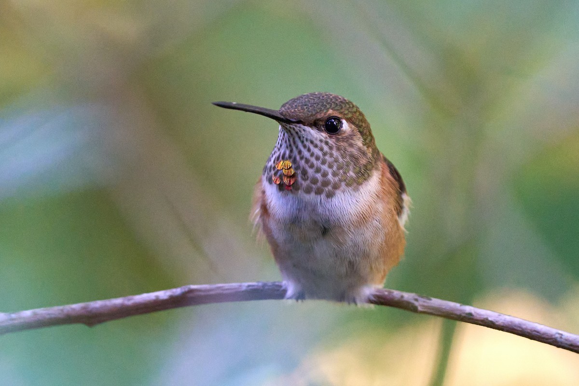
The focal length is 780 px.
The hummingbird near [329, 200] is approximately 3.2 cm in width.
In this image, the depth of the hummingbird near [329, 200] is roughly 15.6 cm.
